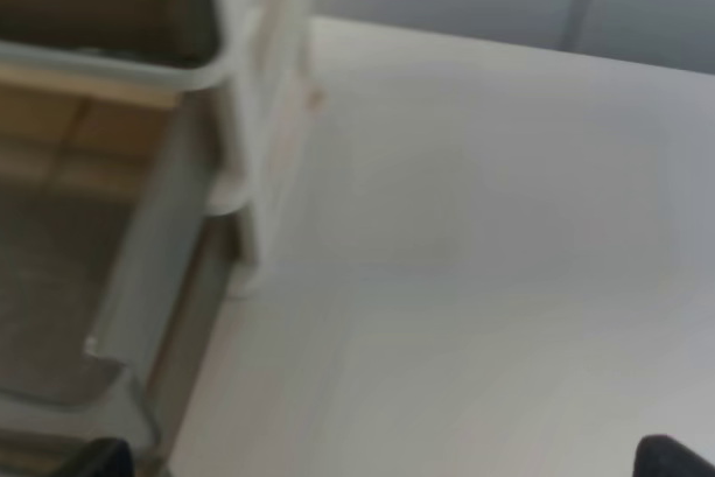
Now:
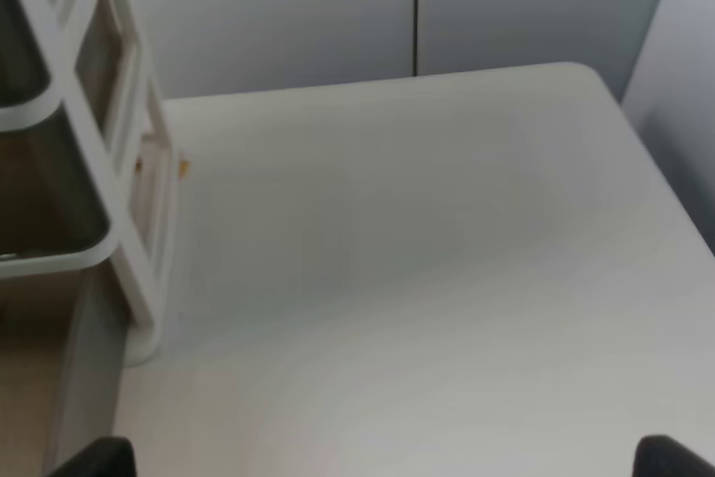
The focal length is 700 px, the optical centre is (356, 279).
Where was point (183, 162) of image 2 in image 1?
[318, 93]
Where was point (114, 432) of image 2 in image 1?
[205, 359]
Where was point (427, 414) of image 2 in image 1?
[493, 428]
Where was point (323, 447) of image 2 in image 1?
[389, 431]
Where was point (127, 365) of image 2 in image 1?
[227, 298]
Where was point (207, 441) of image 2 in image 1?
[285, 392]
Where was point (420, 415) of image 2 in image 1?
[486, 427]
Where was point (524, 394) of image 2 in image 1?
[591, 436]
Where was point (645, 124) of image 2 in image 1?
out of view
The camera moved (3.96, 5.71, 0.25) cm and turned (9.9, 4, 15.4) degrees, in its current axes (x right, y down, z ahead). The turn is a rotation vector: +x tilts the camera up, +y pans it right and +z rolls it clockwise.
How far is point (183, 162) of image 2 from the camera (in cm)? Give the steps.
Same point in image 1: (318, 93)
Lens distortion: small
Corrected for the turn = (318, 93) rotated by (-9.9, -4, -15.4) degrees = (240, 238)
Shift in y = 238 - 162 = 76 px
Pixels from centre = 238 - 279 = -41 px
Depth = (focal length * move down - pixels from centre * move ahead) / shift = (700 * 5.71 - (-41) * 0.25) / 76 = (3997 - (-10.25)) / 76 = 4007.25 / 76 = 52.7 cm
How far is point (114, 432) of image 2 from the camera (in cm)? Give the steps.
Same point in image 1: (205, 359)
Lens distortion: small
Corrected for the turn = (205, 359) rotated by (-9.9, -4, -15.4) degrees = (191, 533)
Shift in y = 533 - 432 = 101 px
Pixels from centre = 533 - 279 = 254 px
Depth = (focal length * move down - pixels from centre * move ahead) / shift = (700 * 5.71 - 254 * 0.25) / 101 = (3997 - 63.5) / 101 = 3933.5 / 101 = 38.9 cm
